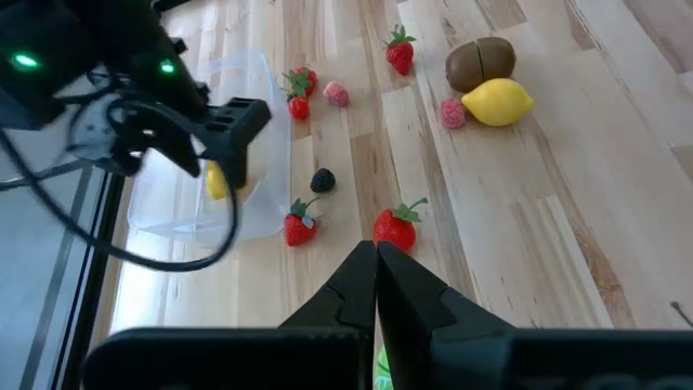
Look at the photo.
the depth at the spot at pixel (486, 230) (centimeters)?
29.7 centimeters
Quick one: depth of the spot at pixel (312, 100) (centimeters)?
42.0 centimeters
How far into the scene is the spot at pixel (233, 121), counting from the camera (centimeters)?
26.7 centimeters
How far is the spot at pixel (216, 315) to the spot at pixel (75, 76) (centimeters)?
22.9 centimeters
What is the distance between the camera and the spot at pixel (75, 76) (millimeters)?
218 millimeters
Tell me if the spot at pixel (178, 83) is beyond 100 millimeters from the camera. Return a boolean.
True
